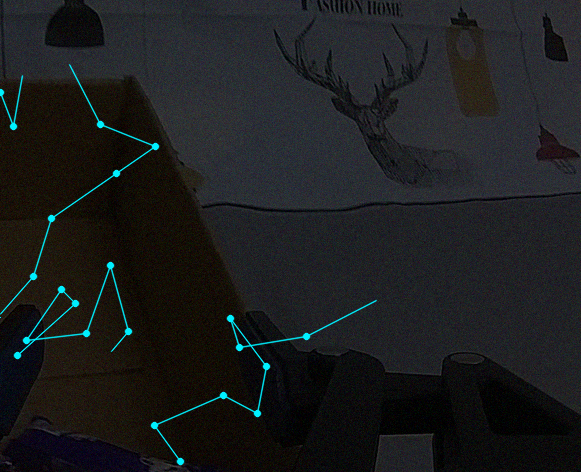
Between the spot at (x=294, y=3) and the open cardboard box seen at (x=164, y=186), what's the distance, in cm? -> 37.6 centimetres
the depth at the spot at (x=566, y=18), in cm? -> 76.9 centimetres
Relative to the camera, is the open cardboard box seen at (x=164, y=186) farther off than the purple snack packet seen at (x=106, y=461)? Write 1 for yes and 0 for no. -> 1
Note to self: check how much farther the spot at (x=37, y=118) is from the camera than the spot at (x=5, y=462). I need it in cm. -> 10.7 centimetres
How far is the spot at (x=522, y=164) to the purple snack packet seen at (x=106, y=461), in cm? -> 57.9 centimetres
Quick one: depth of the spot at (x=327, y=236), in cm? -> 48.3 centimetres
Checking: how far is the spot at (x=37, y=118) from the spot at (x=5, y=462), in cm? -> 20.3 centimetres
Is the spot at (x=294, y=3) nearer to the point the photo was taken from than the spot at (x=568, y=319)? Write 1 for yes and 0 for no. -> 0
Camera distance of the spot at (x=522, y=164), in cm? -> 66.0 centimetres
